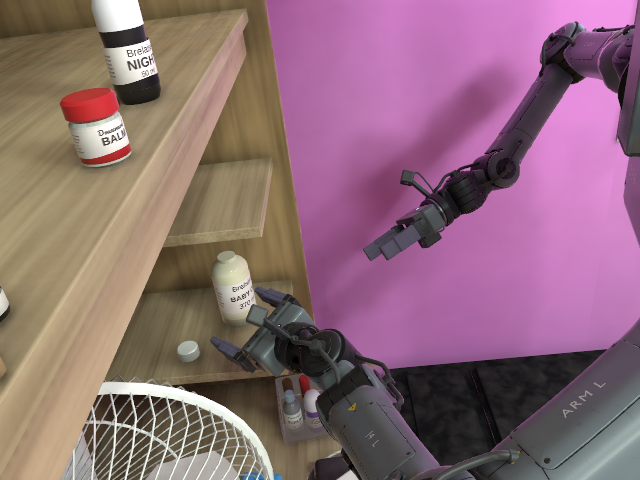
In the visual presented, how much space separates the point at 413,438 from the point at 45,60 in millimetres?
613

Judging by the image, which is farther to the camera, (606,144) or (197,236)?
(606,144)

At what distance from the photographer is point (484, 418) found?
5.040ft

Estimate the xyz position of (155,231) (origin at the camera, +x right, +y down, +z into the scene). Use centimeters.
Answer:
(-11.5, -0.6, 39.8)

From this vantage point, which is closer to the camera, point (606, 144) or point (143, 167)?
point (143, 167)

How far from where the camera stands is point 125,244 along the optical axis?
0.312m

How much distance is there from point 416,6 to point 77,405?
124.3 cm

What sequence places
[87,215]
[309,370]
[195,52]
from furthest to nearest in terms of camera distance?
[309,370], [195,52], [87,215]

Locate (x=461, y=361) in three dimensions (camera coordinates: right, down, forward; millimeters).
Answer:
(459, 394, 1853)

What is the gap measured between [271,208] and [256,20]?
13.11 inches

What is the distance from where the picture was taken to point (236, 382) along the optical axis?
1.294 metres

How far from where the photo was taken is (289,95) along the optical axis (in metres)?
1.401

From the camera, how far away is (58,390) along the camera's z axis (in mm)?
251

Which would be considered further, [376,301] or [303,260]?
[376,301]

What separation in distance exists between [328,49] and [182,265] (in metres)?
0.617

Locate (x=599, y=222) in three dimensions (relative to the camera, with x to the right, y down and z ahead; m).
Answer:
(0.779, -0.049, 1.592)

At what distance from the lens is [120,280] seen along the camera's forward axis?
0.330 m

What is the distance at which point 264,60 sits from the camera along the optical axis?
92.8 centimetres

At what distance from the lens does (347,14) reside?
1.306 metres

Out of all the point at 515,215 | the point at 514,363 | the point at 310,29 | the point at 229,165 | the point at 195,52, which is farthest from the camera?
the point at 514,363

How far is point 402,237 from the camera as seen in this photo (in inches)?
40.06

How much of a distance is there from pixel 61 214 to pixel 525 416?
1459 mm

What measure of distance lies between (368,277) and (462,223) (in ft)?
1.023
